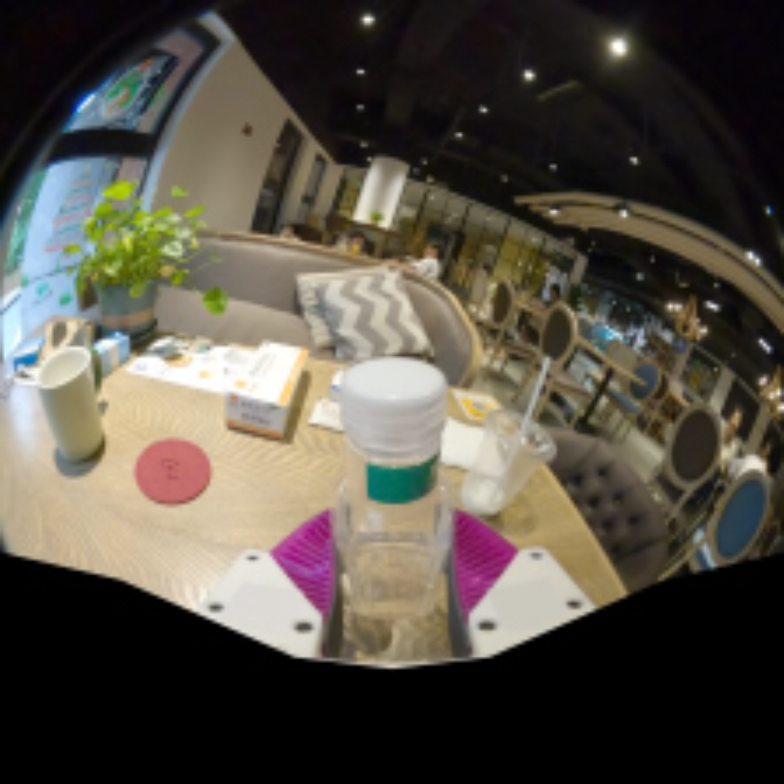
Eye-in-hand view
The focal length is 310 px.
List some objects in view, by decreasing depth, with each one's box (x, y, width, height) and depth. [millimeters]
gray sofa: [158, 231, 322, 157]; 1255 mm
zigzag patterned pillow: [298, 266, 90, 84]; 1181 mm
zigzag patterned pillow: [318, 273, 116, 87]; 1152 mm
gray tufted chair: [550, 427, 118, 165]; 589 mm
white cardboard box: [224, 343, 84, 98]; 315 mm
clear plastic cup: [462, 410, 94, 104]; 291 mm
red round coaster: [136, 441, 74, 63]; 238 mm

